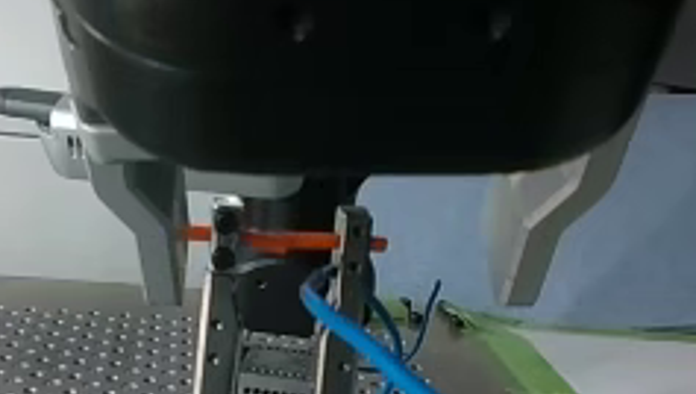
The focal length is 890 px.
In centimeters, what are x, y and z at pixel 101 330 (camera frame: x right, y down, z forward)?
(-15.3, 8.3, 53.9)

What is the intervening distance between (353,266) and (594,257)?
2.201 feet

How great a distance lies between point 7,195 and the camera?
41.35 inches

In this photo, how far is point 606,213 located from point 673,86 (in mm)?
463

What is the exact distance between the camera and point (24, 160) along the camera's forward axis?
3.426 ft

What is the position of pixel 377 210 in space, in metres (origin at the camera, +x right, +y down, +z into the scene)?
(0.029, 0.013, 0.890)

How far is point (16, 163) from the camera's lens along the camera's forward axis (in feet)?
3.42

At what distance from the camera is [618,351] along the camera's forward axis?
2.083 feet

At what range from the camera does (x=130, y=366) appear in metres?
0.49

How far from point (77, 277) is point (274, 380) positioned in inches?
38.21

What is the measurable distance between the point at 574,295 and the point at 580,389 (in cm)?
20.4

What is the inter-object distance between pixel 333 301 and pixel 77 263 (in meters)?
0.98

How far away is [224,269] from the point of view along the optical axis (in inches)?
6.47

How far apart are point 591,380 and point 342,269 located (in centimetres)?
44.3

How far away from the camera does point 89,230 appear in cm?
108.1

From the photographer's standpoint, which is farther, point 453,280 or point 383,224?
point 383,224

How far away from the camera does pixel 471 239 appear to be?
0.83 m

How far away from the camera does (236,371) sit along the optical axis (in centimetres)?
17.3

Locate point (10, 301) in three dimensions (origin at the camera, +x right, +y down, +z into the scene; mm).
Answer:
(-221, 68, 568)
